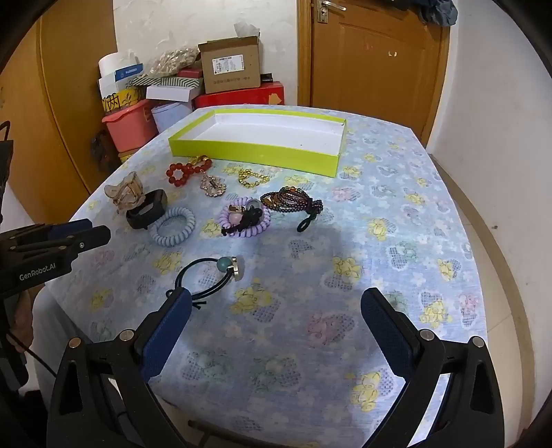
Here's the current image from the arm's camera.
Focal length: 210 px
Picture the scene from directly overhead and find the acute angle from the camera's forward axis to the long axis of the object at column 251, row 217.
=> Approx. 48 degrees.
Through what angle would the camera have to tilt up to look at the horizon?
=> Approx. 48 degrees.
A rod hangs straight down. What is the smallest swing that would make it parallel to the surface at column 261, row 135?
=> Approx. 90 degrees.
